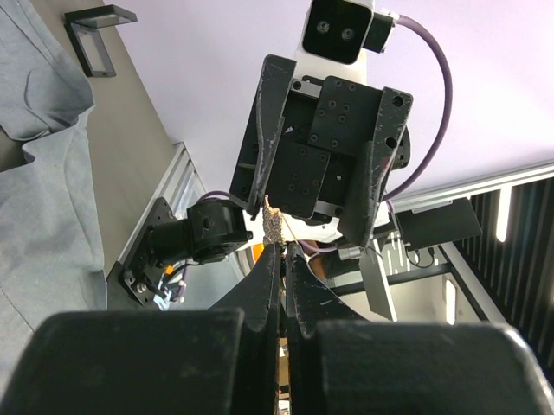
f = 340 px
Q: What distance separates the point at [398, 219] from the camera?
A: 0.880 metres.
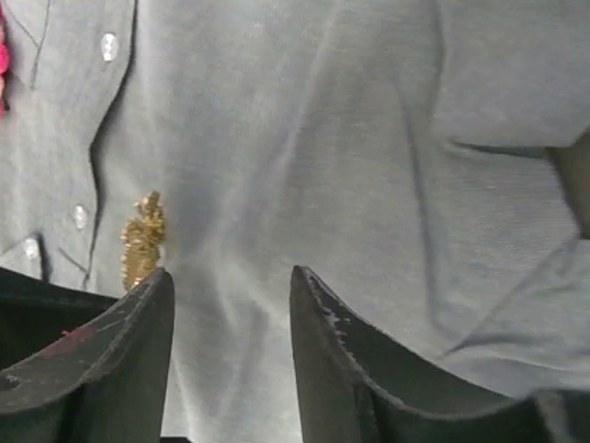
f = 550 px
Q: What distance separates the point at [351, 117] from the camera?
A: 0.170 metres.
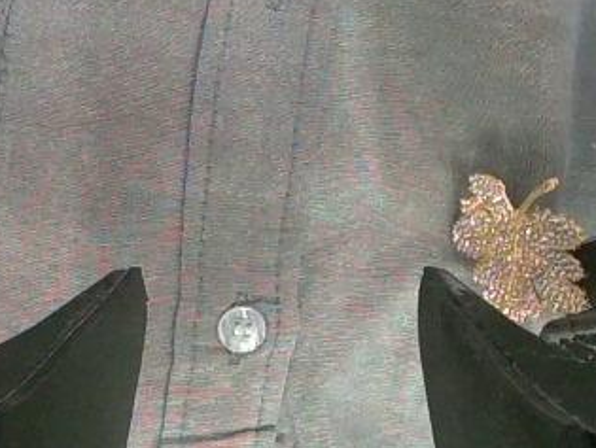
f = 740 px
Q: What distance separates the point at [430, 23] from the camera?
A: 0.177 metres.
